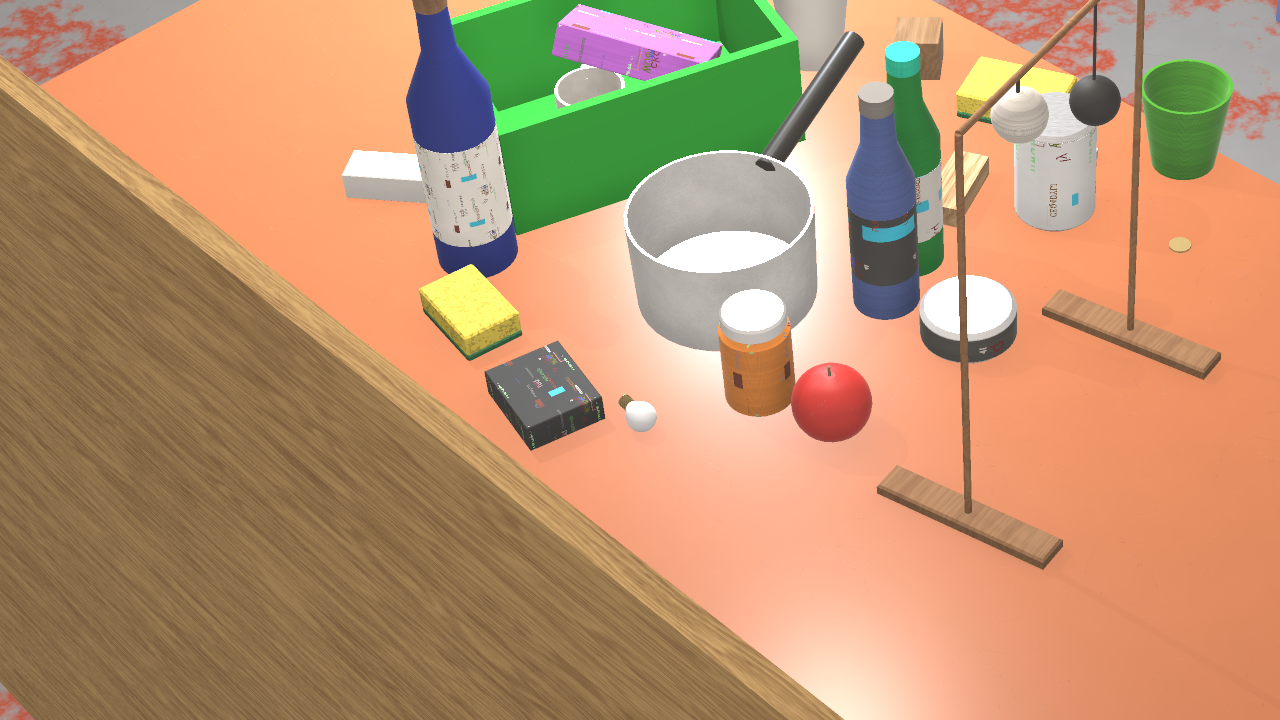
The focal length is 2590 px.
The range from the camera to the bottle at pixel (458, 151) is 7.6 ft.
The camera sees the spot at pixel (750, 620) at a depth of 6.8 ft.
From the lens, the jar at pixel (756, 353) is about 7.1 ft away.
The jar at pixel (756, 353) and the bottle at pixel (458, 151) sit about 1.1 ft from each other.
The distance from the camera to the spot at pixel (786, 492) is 7.1 ft.
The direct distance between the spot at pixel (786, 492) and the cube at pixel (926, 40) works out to 1.9 ft.
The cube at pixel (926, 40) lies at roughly 8.3 ft from the camera.
